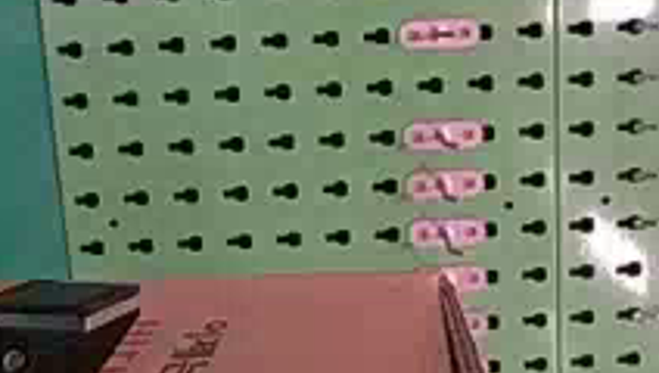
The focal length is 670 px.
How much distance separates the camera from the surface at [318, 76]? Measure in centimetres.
64.9
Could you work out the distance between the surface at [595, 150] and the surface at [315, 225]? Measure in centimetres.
28.9
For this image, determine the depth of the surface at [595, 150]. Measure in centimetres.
63.7
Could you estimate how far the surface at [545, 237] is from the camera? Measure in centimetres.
66.4
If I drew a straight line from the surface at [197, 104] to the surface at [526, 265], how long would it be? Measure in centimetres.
36.5
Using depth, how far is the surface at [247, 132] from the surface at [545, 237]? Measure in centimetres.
31.6
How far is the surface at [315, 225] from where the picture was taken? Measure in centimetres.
68.6
